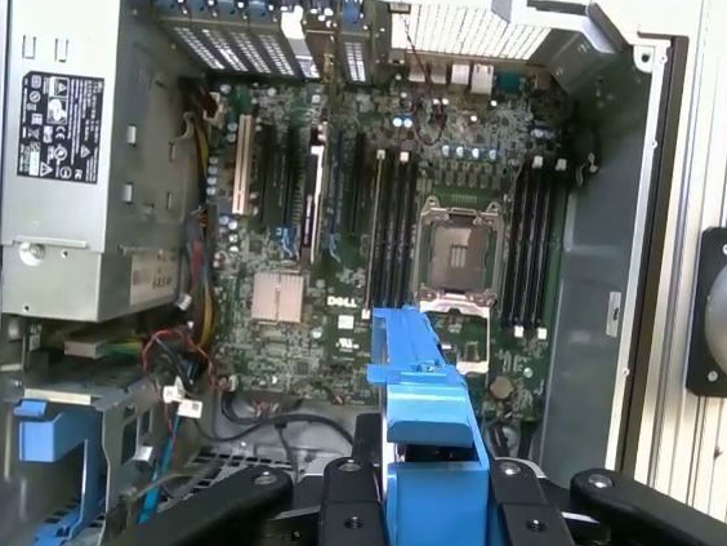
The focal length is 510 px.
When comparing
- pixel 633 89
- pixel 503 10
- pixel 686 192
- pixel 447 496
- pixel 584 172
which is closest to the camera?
pixel 447 496

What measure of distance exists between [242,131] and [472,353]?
285mm

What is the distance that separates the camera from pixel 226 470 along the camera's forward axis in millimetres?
454

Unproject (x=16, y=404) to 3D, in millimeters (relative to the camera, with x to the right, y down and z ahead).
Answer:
(-229, 87, 337)

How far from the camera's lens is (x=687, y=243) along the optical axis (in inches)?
19.12

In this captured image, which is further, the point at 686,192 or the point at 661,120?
the point at 686,192

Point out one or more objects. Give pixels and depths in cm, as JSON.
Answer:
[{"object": "disk", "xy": [428, 408], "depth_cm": 11.6}]

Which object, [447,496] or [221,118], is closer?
[447,496]

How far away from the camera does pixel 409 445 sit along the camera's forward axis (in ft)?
0.37

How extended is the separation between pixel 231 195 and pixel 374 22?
203 millimetres

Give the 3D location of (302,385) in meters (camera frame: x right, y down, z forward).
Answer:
(-0.057, 0.104, 0.475)

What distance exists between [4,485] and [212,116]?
0.31 meters

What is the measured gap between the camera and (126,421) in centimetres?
37.0

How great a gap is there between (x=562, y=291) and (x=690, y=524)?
1.258 ft

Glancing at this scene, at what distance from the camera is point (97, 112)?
317 mm

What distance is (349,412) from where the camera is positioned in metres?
0.48

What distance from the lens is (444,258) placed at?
0.46 m

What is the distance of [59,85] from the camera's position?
31.6cm
